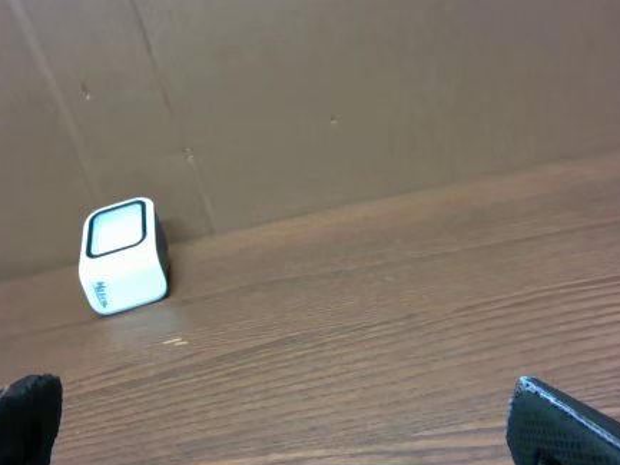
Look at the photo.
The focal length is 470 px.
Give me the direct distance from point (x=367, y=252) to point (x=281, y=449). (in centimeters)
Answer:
about 25.6 centimeters
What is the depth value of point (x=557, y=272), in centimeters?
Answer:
about 41.3 centimeters
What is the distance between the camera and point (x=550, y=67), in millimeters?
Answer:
about 568 millimeters
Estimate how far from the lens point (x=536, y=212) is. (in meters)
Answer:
about 0.513 meters
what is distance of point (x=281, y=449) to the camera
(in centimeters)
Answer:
about 30.8 centimeters
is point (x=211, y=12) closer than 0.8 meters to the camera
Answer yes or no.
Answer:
yes
